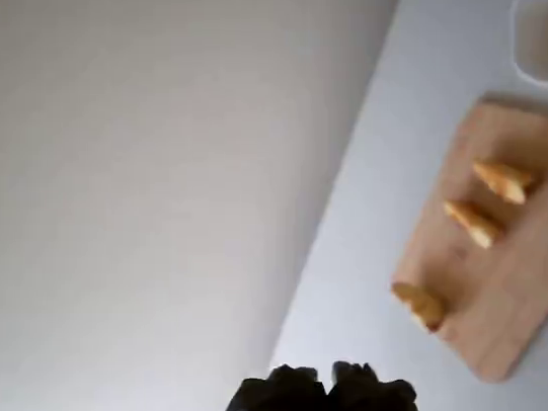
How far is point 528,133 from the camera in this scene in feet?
0.948

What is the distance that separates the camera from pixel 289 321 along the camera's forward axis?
2.019 ft

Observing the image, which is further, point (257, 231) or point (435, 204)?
point (257, 231)

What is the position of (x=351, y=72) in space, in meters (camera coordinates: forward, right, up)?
(0.529, 0.110, 0.189)

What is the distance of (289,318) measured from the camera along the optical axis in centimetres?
61.6

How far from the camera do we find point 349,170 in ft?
1.595

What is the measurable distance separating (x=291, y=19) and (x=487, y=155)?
298 millimetres

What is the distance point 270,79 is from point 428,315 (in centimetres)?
34.6

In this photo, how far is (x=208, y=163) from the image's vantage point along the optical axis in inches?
19.14

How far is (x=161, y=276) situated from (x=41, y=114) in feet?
0.855

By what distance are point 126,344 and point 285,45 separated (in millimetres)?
495

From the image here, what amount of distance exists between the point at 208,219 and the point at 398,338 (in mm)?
293

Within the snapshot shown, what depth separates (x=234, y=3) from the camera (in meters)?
0.441

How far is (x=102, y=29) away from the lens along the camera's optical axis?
39.2cm

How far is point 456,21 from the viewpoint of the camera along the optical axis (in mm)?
359

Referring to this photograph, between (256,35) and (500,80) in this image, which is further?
(256,35)

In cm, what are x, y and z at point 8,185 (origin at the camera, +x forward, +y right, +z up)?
(39.6, -31.3, 2.4)

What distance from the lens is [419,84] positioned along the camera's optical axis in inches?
15.50

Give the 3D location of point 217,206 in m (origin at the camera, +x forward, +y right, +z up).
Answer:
(0.511, -0.083, -0.001)

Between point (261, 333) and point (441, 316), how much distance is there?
1.193 ft
